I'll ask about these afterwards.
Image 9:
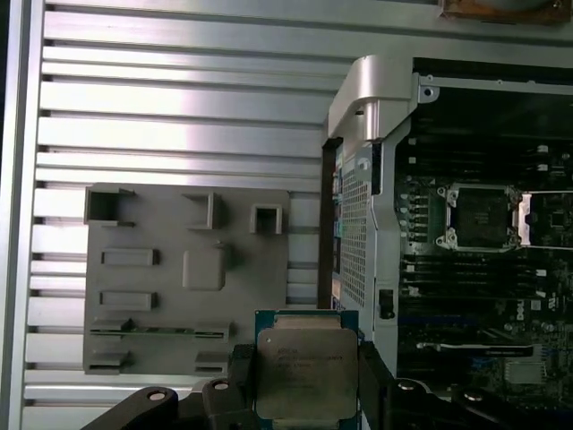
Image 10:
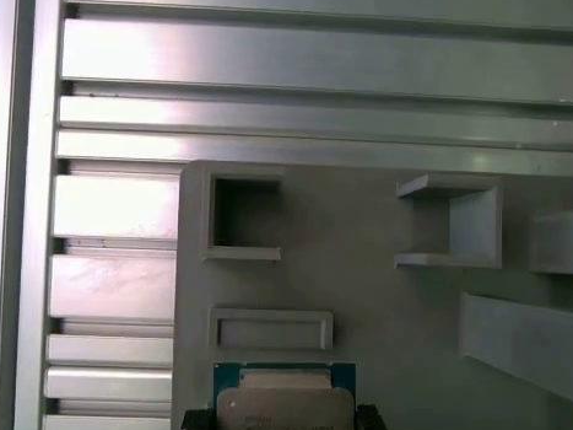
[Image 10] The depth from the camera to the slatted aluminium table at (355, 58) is 25.7 cm.
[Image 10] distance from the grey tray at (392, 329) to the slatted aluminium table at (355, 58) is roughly 13.9 cm
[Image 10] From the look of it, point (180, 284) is 23.3 cm from the camera.
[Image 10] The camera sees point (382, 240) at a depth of 24.5 cm.
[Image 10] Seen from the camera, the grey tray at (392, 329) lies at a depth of 24.2 cm.
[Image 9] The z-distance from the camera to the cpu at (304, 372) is 14.8 cm.
